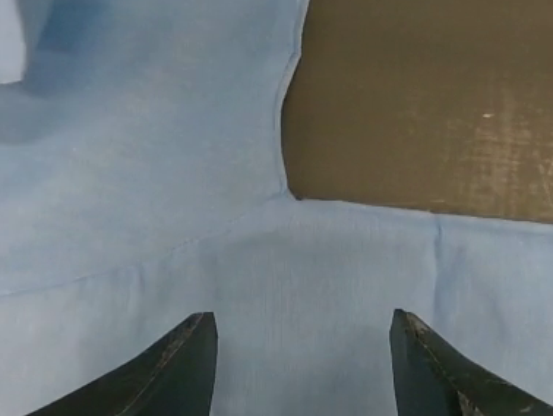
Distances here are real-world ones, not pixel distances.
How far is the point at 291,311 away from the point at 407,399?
5.8 centimetres

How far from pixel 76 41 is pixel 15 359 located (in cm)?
11.2

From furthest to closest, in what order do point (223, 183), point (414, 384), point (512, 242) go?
point (223, 183), point (512, 242), point (414, 384)

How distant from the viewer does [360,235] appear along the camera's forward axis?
171 millimetres

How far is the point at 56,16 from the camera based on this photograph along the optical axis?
209mm

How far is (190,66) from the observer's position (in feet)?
0.64

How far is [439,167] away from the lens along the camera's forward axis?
0.555ft

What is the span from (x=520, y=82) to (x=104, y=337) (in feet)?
0.50

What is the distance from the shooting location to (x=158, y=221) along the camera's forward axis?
0.618ft

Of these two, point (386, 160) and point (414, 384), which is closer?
point (414, 384)

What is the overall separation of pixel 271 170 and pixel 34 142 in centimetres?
8.6

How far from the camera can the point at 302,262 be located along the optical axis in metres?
0.17

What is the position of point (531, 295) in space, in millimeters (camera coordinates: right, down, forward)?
(72, 25, 157)

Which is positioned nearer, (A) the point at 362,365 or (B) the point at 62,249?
(A) the point at 362,365

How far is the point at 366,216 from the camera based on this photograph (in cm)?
17.2

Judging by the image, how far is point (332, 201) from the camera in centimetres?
17.5

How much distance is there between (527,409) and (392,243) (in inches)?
3.54

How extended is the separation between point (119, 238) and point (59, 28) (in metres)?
0.08

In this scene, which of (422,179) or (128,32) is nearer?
(422,179)

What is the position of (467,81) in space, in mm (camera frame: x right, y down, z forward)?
(57, -37, 171)

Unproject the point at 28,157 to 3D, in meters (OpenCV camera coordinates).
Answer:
(-0.086, -0.017, 0.204)

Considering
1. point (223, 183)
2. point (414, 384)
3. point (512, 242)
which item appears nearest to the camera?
point (414, 384)

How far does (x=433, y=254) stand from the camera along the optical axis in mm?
165
